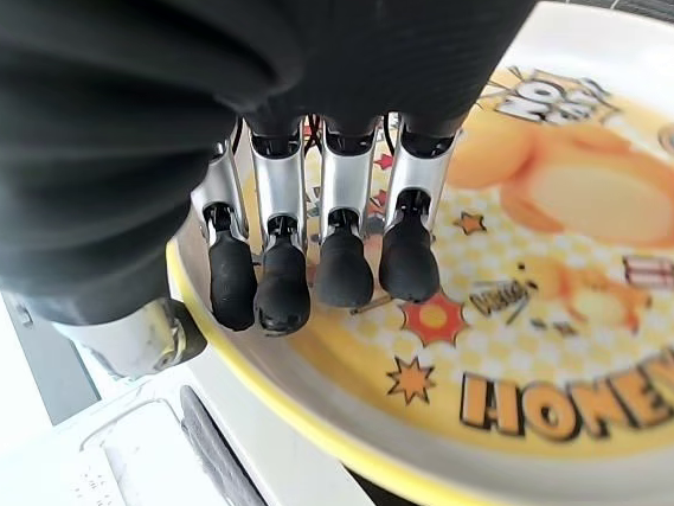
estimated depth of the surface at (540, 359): 5.4 inches
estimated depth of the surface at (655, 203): 7.0 inches
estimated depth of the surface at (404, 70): 2.8 inches
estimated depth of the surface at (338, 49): 2.5 inches
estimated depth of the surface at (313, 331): 5.7 inches
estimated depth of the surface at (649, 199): 7.1 inches
